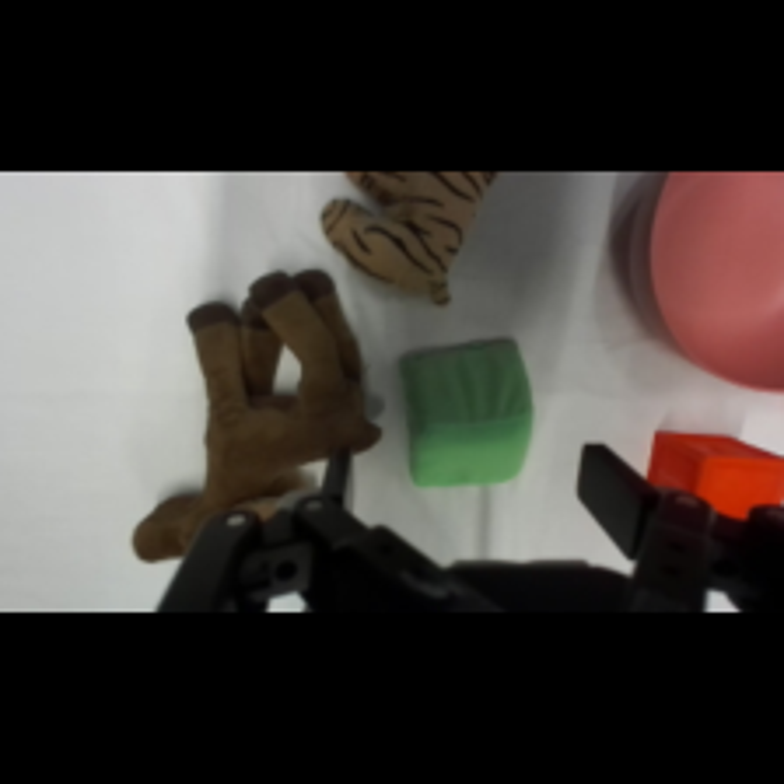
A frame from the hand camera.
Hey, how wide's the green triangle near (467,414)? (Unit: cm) 8.2 cm.
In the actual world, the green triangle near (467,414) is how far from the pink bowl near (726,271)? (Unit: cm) 20.1 cm.
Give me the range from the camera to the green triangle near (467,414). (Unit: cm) 28.1 cm.
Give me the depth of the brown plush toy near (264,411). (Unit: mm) 269 mm.
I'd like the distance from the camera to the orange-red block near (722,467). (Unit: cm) 27.2 cm.
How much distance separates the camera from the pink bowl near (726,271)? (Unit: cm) 28.6 cm.
